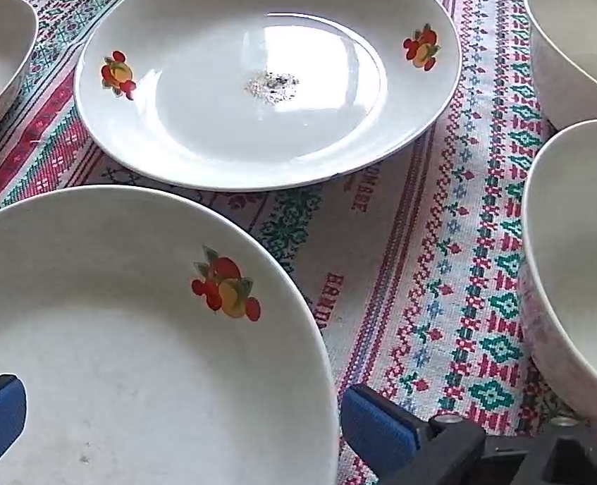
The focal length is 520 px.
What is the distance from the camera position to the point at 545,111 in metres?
0.229

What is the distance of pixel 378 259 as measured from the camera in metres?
0.204

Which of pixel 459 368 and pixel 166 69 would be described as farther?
pixel 166 69

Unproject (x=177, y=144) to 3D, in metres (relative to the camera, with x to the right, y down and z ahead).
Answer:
(-0.055, -0.046, 0.236)

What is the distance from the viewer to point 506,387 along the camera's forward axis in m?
0.173

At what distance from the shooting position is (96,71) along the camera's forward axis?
238mm

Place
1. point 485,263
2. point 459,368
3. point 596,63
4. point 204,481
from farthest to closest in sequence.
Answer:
1. point 596,63
2. point 485,263
3. point 459,368
4. point 204,481

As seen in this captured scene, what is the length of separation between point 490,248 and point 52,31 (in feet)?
1.002

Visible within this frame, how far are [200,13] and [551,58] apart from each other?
19.3cm

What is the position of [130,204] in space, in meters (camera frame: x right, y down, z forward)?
(-0.061, -0.014, 0.185)

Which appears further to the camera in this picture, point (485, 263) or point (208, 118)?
point (208, 118)

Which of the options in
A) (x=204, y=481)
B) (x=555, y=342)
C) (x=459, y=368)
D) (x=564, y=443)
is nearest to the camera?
(x=564, y=443)

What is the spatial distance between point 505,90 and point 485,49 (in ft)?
0.110

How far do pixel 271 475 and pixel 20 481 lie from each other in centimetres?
9.1

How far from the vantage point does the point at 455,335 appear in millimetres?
185

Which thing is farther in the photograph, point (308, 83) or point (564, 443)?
point (308, 83)

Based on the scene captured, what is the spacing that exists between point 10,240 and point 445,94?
18.7 centimetres

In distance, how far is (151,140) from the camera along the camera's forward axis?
231mm

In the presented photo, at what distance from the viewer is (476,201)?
8.55 inches

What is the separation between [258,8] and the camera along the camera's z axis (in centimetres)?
28.7

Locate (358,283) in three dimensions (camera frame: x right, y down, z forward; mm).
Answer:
(23, 15, 199)

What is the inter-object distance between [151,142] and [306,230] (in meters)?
0.082

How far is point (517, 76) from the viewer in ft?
0.852
